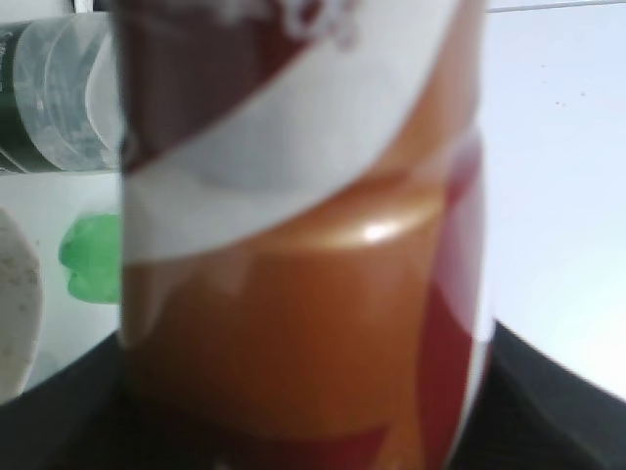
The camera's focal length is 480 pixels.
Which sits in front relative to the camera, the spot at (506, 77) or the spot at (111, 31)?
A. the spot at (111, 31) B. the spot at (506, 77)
A
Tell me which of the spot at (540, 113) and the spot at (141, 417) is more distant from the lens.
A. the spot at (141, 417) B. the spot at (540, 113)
B
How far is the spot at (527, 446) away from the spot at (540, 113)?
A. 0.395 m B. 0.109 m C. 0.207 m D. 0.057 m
A
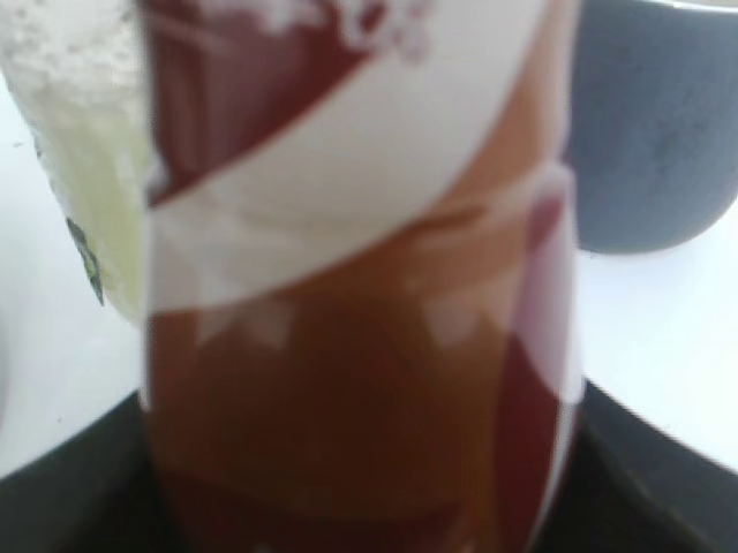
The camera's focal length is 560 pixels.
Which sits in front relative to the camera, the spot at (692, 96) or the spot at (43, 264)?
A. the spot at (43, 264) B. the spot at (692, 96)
B
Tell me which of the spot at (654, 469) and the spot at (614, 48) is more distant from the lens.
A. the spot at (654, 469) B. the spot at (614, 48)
B
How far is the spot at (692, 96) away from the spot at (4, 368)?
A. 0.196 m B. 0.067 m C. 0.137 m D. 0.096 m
A
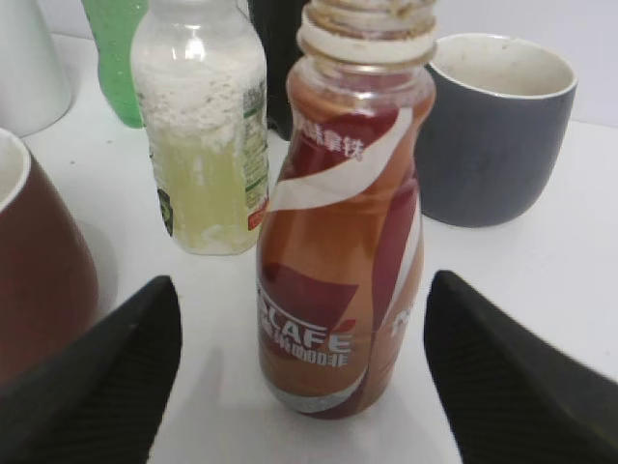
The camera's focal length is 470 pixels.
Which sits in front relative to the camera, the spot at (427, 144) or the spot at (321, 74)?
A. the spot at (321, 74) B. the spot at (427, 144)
A
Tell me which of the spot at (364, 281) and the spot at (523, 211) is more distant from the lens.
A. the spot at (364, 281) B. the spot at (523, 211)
B
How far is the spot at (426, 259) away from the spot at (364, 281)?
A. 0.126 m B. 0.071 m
A
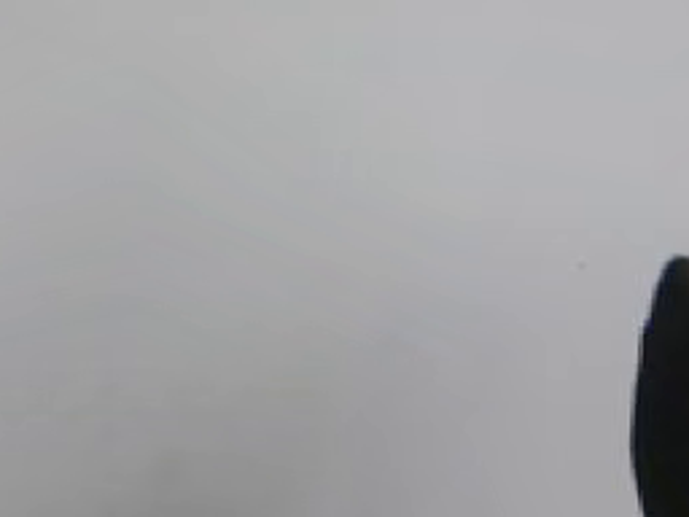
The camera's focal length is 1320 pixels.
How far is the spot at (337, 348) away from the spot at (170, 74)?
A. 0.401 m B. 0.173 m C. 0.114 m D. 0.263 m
C
